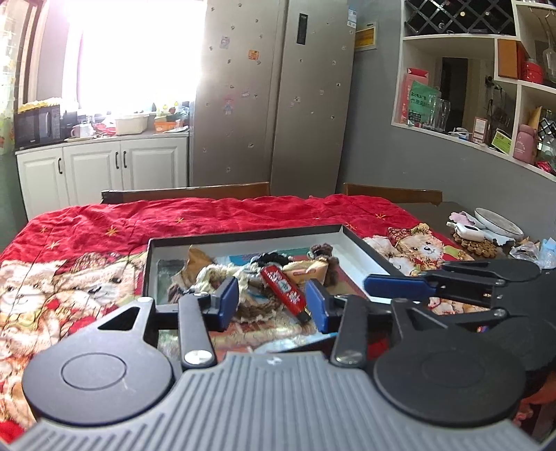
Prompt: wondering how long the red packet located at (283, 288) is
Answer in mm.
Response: 81mm

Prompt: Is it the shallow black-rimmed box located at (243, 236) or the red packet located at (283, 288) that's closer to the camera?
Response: the red packet

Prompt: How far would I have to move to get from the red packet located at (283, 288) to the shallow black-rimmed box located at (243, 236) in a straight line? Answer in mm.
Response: 126mm

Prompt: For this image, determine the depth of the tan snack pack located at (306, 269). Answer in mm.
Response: 309mm

